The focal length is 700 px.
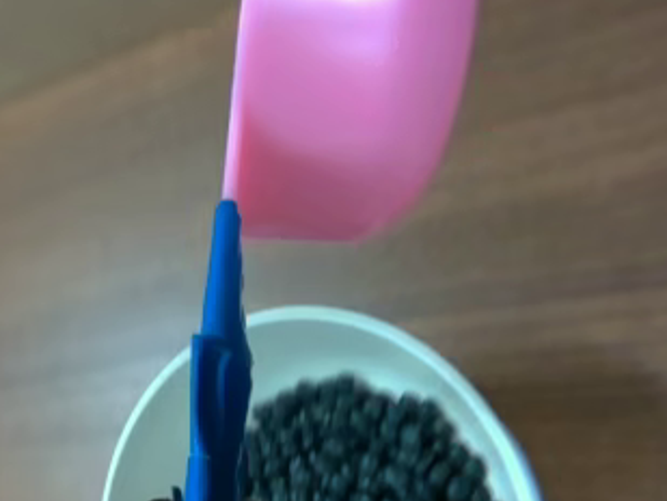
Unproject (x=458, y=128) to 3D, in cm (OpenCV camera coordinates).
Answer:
(6.2, -6.2, 38.0)

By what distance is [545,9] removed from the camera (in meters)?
0.381

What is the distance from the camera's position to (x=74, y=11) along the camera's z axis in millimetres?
454

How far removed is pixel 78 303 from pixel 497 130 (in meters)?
0.279

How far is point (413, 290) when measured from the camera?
1.192ft

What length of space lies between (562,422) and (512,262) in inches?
2.98

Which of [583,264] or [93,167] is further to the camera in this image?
[93,167]

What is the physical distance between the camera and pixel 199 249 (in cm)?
42.3

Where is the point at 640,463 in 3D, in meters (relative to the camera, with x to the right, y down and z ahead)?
(0.122, 0.087, 0.305)

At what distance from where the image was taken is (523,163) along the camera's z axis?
1.185 feet

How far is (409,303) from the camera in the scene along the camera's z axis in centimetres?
36.3

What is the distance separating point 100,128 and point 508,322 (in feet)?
1.028

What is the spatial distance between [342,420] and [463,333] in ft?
0.268

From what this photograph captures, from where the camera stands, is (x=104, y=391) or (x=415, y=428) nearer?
(x=415, y=428)

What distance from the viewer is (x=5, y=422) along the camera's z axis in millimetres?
446

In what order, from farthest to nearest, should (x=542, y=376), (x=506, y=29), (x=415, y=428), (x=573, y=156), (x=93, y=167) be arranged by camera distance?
(x=93, y=167) → (x=506, y=29) → (x=573, y=156) → (x=542, y=376) → (x=415, y=428)

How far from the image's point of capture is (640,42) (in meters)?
0.358

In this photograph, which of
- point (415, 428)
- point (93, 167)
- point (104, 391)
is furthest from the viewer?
point (93, 167)

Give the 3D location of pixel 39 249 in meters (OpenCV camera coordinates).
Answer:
(-0.212, -0.001, 0.480)

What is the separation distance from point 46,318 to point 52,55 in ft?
0.645

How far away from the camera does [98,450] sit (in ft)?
1.343

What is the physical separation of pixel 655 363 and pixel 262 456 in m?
0.168

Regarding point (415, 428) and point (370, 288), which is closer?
point (415, 428)
